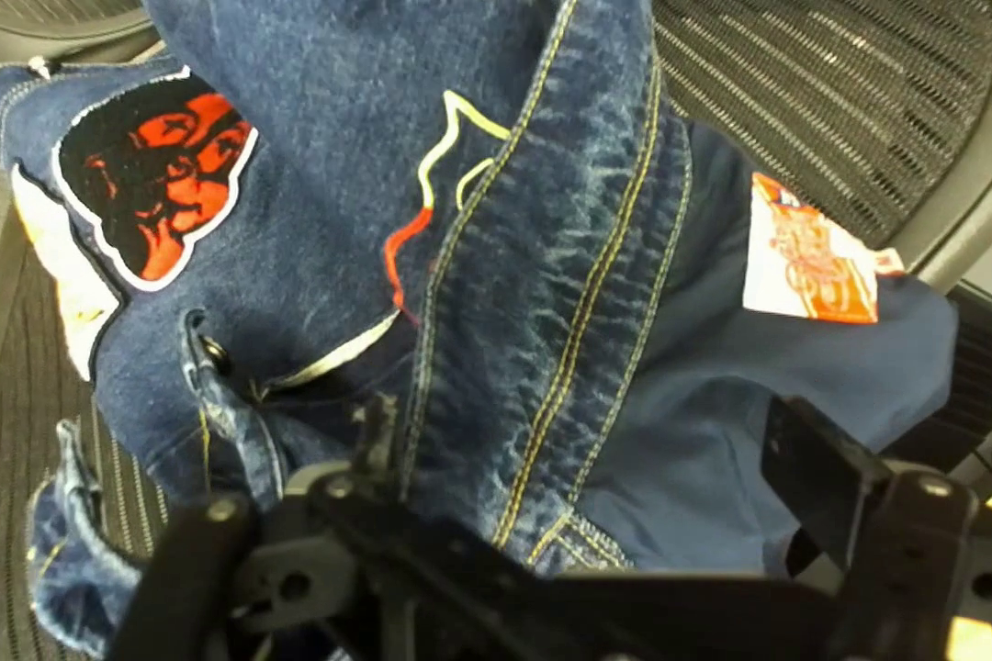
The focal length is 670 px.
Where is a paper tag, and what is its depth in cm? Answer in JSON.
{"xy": [812, 269], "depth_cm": 20.8}
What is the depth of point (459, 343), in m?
0.206
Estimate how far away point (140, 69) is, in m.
0.344
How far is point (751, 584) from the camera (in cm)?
9.5
